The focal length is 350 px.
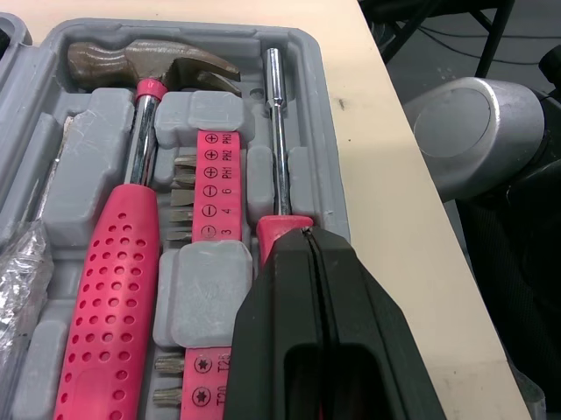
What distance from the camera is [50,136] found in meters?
0.123

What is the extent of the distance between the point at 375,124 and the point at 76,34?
0.139 meters

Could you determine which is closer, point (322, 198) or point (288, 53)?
point (322, 198)

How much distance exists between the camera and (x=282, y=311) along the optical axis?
61 millimetres

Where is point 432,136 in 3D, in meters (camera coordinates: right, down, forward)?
(0.116, -0.055, 0.257)

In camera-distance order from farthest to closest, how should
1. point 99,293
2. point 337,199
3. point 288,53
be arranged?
1. point 288,53
2. point 337,199
3. point 99,293

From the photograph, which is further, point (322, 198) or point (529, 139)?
point (529, 139)

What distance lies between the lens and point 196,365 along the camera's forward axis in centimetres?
8.9

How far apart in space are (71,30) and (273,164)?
0.109m

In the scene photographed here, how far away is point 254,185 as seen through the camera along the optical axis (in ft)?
0.389

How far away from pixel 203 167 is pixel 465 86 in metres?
0.219

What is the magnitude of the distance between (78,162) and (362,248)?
0.342 ft

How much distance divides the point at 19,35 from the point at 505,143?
0.906 feet

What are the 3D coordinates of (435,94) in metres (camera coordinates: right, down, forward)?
(0.122, -0.090, 0.266)

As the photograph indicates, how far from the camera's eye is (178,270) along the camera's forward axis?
0.325 ft

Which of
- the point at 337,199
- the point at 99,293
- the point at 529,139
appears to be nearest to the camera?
the point at 99,293

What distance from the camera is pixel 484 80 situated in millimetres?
240

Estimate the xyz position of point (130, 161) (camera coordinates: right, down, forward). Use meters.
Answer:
(-0.053, -0.017, 0.123)

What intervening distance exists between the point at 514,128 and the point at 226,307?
0.762 feet

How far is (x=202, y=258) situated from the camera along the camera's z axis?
3.96 inches

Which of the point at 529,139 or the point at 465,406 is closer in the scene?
the point at 465,406

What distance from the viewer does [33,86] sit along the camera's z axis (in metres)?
0.127

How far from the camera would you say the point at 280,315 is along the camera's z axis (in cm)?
6.1
